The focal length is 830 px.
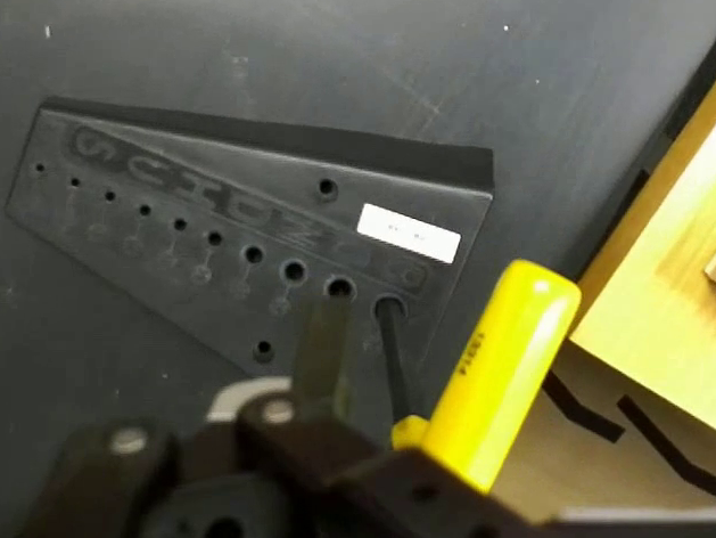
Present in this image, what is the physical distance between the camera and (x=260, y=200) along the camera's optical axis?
357 millimetres

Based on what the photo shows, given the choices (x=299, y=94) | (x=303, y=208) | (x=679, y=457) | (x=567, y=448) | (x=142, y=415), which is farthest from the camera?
(x=679, y=457)

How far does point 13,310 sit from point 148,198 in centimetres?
9.3

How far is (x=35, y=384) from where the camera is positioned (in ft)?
1.350

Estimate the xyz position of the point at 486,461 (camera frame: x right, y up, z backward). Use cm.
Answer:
(2.9, -4.4, -19.1)

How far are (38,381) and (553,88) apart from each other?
0.281 metres

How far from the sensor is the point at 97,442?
0.109 meters

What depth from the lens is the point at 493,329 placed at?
194 millimetres

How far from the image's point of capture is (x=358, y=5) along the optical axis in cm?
37.1

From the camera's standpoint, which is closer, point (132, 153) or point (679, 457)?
point (132, 153)

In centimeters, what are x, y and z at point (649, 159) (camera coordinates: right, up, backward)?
(14.4, 5.4, -40.1)

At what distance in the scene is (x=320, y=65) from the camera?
37.7cm

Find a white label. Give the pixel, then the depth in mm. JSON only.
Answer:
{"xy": [409, 234], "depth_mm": 354}

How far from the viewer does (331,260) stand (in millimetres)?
359

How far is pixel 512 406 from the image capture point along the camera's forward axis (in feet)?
0.628

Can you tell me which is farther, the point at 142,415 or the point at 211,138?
the point at 142,415

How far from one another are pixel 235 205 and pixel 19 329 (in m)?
0.127

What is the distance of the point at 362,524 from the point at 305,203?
271mm
